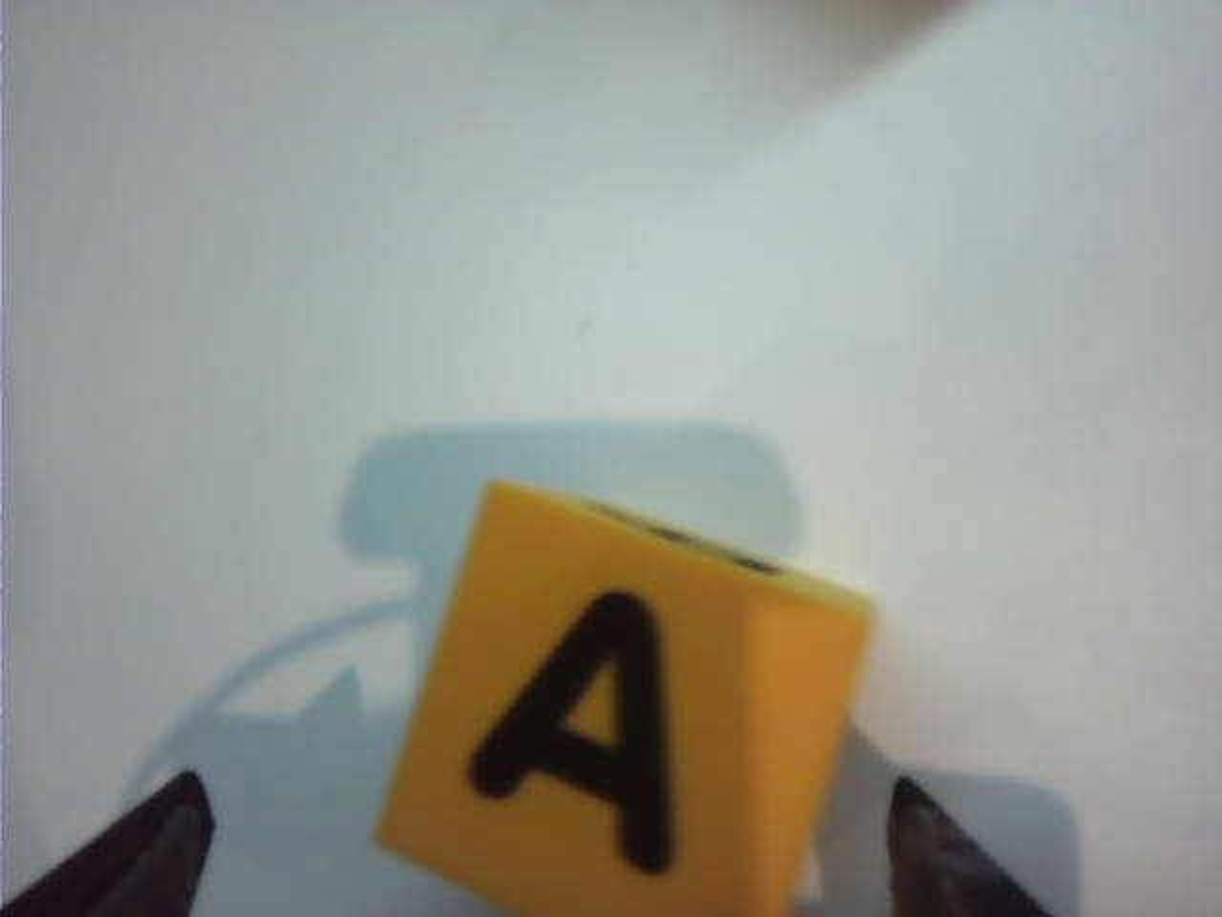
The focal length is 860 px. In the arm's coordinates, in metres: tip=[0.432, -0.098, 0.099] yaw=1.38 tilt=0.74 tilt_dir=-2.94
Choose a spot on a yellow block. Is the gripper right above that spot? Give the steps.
Yellow block: pixel (621, 734)
Spot straight below the gripper: (558, 800)
Offset right in the picture ≈ 0.007 m
Offset up in the picture ≈ 0.007 m
Picture right, in the arm's axes = (cos(yaw), sin(yaw)) = (cos(1.38), sin(1.38)) = (0.190, 0.982)
Picture up, in the arm's axes = (-sin(yaw), cos(yaw)) = (-0.982, 0.190)
Move = offset right × picture right + offset up × picture up = 0.007 × (0.190, 0.982) + 0.007 × (-0.982, 0.190) = (-0.006, 0.008) m
New position = tip + move = (0.432, -0.098) + (-0.006, 0.008) = (0.426, -0.090) m
Distance to move = √((-0.006)² + 0.008²) = 0.010 m
Lined up (within 0.02 m)? 0.010 < 0.02, so yes
